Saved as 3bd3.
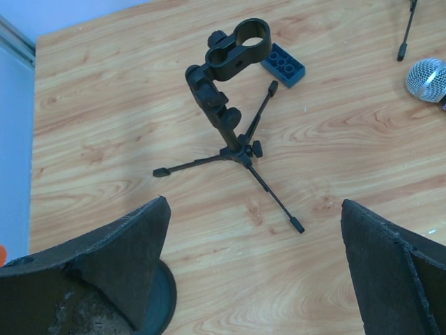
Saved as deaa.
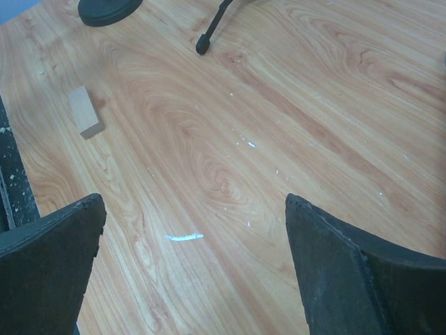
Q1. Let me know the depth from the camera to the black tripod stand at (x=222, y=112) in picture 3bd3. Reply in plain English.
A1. It's about 10.4 inches away.

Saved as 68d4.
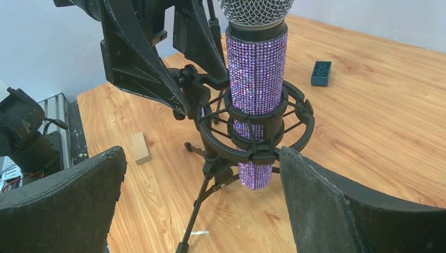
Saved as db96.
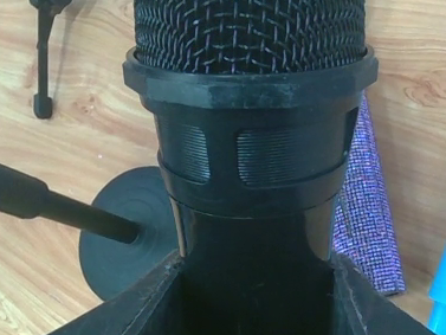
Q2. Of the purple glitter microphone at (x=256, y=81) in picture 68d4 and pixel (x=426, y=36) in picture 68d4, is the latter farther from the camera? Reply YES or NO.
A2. YES.

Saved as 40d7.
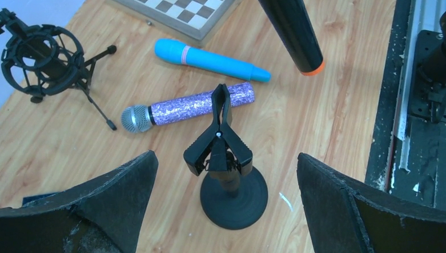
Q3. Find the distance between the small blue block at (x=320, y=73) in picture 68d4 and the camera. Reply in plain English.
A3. 20.7 inches, roughly.

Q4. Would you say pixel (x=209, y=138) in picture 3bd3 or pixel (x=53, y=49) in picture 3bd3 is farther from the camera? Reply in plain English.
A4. It would be pixel (x=53, y=49) in picture 3bd3.

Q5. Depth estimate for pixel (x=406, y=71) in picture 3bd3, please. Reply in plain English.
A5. Roughly 15.4 inches.

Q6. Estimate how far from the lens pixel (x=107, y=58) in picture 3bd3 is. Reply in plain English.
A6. Depth: 21.0 inches.

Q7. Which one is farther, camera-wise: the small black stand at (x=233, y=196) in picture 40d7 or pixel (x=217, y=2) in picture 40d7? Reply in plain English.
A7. Looks like pixel (x=217, y=2) in picture 40d7.

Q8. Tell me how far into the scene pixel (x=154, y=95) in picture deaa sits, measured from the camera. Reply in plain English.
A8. It's about 13.7 inches away.

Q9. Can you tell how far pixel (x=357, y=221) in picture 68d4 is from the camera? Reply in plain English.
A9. The camera is 2.8 inches from pixel (x=357, y=221) in picture 68d4.

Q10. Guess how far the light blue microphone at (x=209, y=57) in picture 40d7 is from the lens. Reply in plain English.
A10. Roughly 18.8 inches from the viewpoint.

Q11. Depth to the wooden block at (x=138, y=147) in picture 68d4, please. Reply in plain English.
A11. Roughly 18.4 inches from the viewpoint.

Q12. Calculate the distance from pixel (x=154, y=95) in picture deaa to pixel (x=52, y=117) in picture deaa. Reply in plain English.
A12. Around 5.4 inches, point to point.

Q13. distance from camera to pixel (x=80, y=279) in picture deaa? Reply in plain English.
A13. It's roughly 4.6 inches from the lens.

